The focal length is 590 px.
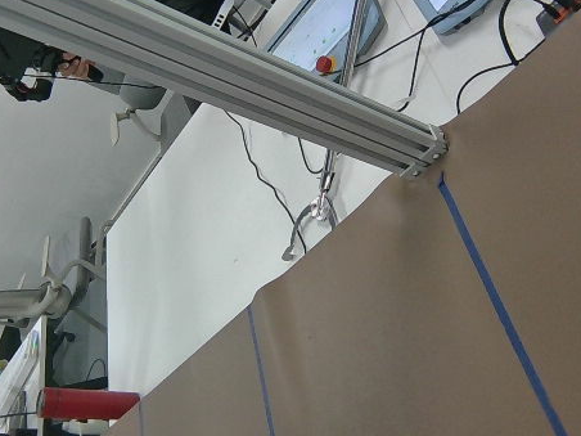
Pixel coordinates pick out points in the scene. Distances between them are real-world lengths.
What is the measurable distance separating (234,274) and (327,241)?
16.52 inches

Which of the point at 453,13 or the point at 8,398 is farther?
the point at 8,398

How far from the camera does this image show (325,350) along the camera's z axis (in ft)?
2.57

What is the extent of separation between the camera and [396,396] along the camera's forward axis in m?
0.68

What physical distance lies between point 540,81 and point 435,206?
0.567 feet

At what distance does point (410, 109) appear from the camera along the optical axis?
900mm

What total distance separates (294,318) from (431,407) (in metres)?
0.26

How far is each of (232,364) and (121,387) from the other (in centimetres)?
67.8

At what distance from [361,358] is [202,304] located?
24.30 inches

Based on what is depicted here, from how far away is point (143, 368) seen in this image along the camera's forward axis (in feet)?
4.74

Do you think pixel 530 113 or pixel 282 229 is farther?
pixel 282 229

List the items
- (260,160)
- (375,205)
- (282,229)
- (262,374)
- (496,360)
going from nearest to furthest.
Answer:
(496,360) → (375,205) → (262,374) → (282,229) → (260,160)

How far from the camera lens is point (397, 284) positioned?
0.71 metres

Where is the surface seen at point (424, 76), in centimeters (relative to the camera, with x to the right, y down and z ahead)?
(20.1, -21.2, 88.9)

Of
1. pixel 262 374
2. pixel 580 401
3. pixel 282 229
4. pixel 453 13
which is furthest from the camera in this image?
pixel 282 229

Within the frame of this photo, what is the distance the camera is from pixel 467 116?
26.56 inches

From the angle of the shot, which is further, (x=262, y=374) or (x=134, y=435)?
(x=134, y=435)

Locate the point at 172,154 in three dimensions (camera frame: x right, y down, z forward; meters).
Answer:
(-0.315, -0.169, 1.582)

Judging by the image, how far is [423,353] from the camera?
25.96 inches

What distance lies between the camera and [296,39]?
1148mm

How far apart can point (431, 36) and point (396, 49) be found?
0.07 m

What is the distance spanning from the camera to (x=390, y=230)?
2.416 ft

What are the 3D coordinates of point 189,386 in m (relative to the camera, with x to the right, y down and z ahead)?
(-0.176, 0.294, 1.044)
